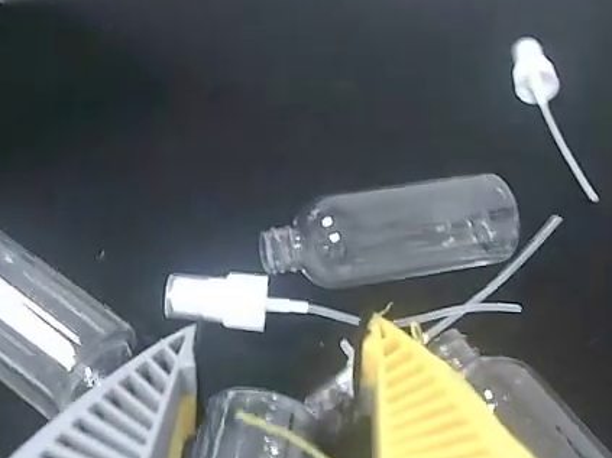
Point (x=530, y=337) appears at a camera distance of 29.7 centimetres.
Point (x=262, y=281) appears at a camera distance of 27.3 centimetres.
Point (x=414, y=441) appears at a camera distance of 10.1 centimetres.
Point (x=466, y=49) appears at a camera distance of 42.8 centimetres.
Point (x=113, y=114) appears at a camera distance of 35.0 centimetres.
